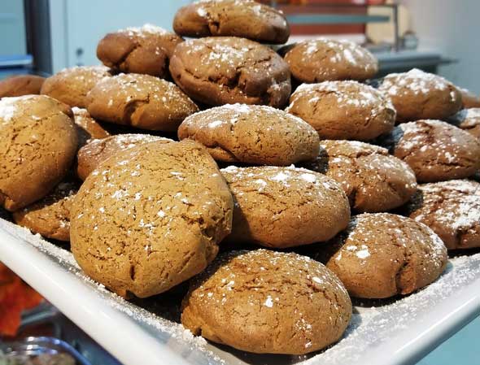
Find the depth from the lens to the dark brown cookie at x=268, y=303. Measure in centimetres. The dark brown cookie at x=268, y=303 sits about 34.6cm away.
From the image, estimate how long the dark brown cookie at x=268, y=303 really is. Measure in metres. 0.072m.
